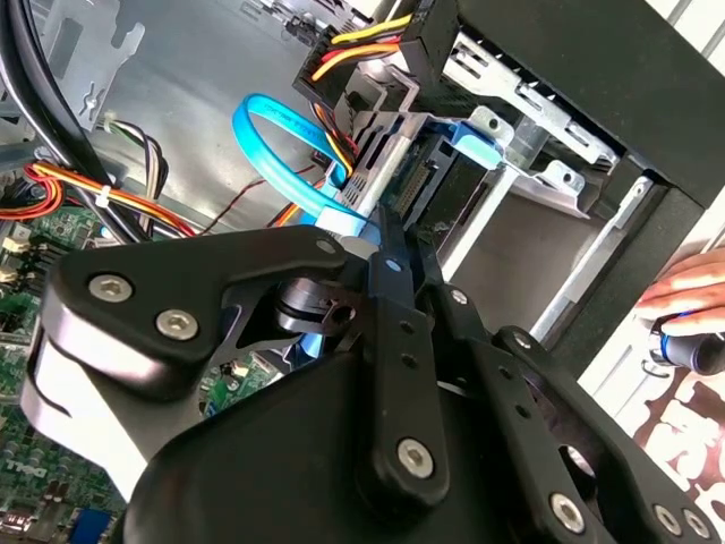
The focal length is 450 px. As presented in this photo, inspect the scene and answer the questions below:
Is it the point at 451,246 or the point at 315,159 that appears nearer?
the point at 451,246

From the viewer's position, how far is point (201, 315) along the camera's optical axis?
0.245ft

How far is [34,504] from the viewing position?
1.079 ft

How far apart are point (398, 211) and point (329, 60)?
2.22 inches

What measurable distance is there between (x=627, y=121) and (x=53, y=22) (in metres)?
0.243

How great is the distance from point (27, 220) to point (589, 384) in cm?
45.7

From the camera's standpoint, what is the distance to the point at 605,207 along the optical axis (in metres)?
0.158

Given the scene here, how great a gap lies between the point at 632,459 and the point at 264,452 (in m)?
0.074

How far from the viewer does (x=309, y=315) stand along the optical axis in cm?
11.2

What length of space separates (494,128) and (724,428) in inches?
22.77

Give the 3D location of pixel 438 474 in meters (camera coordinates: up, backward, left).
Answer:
(-0.029, -0.063, -0.011)

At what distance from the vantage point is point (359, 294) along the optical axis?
11.4cm

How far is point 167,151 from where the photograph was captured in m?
0.285

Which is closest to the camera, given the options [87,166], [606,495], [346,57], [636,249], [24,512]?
[606,495]

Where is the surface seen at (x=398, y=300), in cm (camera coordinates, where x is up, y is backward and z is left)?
(-0.7, -10.7, -0.9)

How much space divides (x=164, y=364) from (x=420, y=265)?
0.296 feet

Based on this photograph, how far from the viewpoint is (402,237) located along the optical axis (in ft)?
0.472

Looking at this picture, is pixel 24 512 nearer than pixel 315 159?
No

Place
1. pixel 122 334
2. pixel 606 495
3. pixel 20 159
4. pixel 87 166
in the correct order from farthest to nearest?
1. pixel 20 159
2. pixel 87 166
3. pixel 606 495
4. pixel 122 334

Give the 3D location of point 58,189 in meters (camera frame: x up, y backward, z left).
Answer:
(0.041, -0.228, 0.155)

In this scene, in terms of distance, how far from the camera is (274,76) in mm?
282

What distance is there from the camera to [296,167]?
302 mm

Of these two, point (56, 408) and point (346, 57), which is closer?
point (56, 408)
